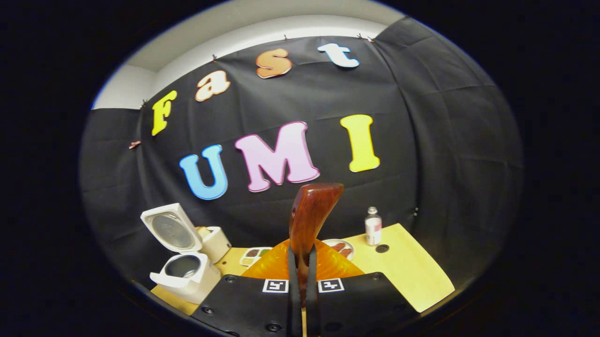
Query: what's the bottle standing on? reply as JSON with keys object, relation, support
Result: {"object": "bottle", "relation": "on", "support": "table"}
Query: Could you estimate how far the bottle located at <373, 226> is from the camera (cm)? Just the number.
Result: 46.2
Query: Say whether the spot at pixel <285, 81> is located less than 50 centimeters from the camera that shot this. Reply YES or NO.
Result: NO.
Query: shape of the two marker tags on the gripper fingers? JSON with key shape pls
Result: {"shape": "square"}
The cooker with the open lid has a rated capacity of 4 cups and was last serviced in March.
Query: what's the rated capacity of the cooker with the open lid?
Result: 4 cups
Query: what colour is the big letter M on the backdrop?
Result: pink / light purple
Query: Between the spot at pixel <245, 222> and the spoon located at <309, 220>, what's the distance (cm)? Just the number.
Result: 77.2
